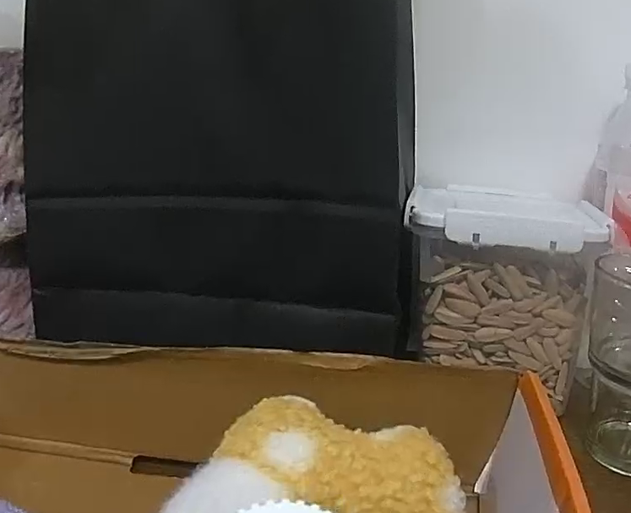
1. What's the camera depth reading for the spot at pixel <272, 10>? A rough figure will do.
34 centimetres
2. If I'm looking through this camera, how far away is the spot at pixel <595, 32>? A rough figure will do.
40 centimetres
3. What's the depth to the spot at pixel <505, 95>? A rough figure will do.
43 centimetres
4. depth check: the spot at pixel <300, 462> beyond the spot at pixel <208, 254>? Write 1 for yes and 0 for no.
0
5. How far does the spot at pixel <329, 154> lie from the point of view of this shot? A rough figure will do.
35 centimetres
